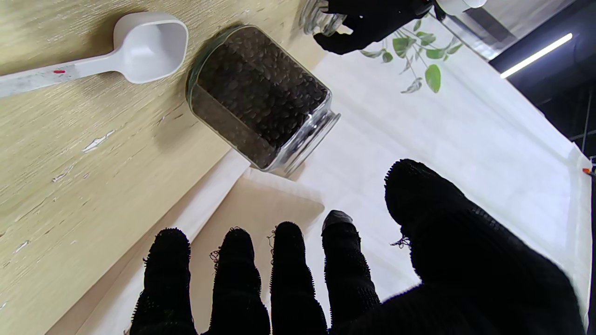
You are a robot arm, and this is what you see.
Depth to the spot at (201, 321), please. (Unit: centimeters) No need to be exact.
49 centimeters.
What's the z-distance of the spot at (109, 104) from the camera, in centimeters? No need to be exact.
19 centimeters.
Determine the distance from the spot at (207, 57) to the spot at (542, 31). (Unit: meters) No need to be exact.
4.09 meters.
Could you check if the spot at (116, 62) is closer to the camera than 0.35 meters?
Yes.
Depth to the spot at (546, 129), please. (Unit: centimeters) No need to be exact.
103 centimeters.
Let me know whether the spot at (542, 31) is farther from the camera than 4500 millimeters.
No.
